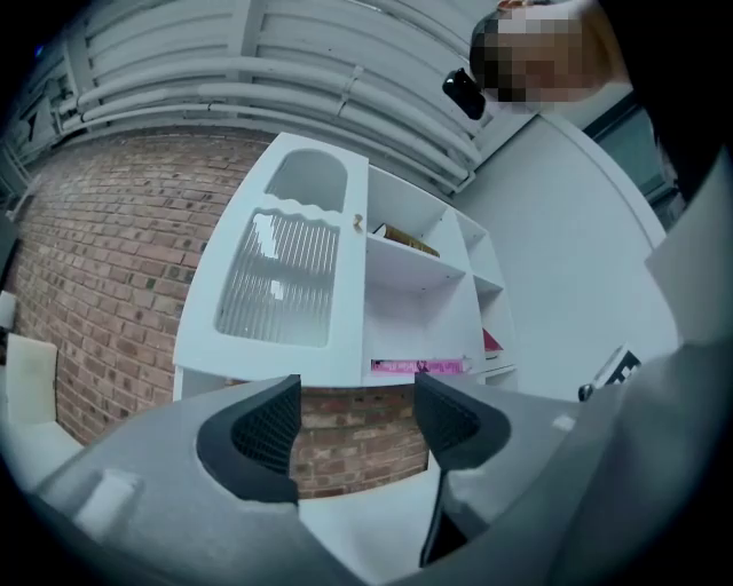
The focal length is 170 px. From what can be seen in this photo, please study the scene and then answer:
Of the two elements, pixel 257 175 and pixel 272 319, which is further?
pixel 257 175

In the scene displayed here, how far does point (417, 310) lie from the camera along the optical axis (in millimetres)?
702

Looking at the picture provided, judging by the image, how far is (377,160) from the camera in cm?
110.9

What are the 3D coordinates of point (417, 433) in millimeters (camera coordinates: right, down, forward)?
(226, 607, 589)

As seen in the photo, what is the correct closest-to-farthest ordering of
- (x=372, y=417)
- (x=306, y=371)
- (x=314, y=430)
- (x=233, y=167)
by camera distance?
(x=306, y=371) < (x=314, y=430) < (x=372, y=417) < (x=233, y=167)

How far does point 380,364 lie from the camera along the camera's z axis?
1.441ft

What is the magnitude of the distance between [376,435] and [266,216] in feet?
2.496

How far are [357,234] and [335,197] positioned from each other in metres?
0.120

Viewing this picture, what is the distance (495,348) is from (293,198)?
31.65 inches

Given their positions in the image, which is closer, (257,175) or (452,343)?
(257,175)

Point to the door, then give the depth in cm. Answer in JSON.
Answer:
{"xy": [282, 282], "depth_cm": 28.2}

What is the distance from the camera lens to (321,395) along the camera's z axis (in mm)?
510

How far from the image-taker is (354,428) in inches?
20.09

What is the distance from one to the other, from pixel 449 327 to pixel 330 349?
0.469 m

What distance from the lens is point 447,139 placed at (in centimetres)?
81.0

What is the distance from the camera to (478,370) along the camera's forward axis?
42.1 centimetres

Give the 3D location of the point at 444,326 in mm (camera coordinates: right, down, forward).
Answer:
(296, 136, 589)

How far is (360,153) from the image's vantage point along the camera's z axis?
1.054 meters
